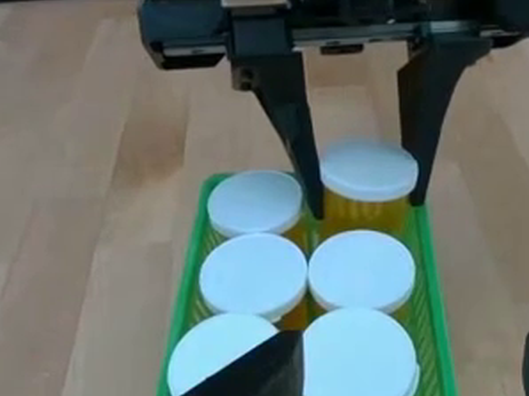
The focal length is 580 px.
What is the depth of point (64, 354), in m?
0.294
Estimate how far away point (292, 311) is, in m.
0.239
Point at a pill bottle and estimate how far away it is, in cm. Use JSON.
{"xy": [252, 272], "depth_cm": 24.3}
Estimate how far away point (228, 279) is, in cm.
24.0
